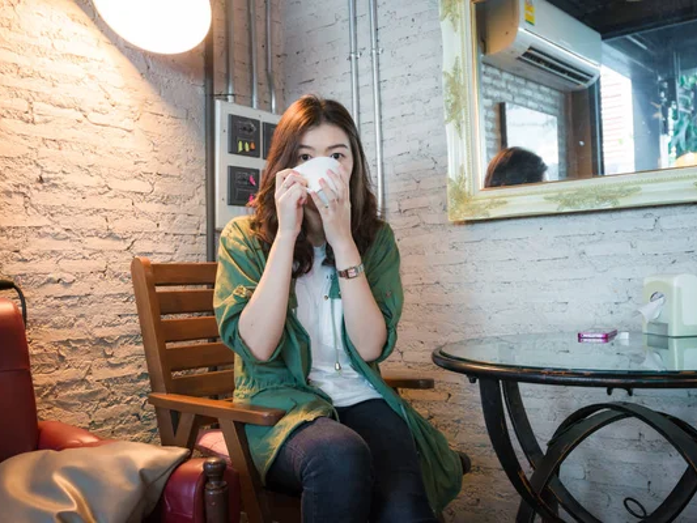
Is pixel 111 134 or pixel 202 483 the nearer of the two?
pixel 202 483

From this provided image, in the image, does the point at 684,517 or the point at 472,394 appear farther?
the point at 472,394

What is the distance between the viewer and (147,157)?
240cm

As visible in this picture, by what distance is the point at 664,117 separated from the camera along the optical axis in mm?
2097

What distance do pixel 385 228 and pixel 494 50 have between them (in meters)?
0.96

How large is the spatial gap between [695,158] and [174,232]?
1748 mm

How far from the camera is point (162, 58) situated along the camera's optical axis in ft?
8.16

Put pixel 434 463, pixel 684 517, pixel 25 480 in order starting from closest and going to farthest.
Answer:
pixel 25 480
pixel 434 463
pixel 684 517

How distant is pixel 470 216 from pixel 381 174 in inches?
18.0

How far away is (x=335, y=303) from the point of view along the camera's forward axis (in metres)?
1.72

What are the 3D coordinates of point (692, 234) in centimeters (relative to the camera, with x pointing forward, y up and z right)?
(211, 8, 107)

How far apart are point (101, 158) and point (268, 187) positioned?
0.78 metres

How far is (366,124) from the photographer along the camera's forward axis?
111 inches

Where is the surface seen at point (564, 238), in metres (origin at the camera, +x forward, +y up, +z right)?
(2.35, 0.08, 0.74)

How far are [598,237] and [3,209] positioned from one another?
72.9 inches

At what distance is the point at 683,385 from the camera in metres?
1.31

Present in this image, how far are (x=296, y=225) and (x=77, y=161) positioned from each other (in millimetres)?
954

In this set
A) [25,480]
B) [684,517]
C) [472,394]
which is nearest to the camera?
[25,480]

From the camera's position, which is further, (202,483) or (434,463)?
(434,463)

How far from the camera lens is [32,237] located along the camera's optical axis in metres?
2.03

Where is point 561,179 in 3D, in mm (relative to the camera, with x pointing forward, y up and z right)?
(2304, 276, 721)

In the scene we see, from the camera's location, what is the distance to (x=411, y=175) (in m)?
2.70

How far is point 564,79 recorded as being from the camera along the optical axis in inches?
90.5
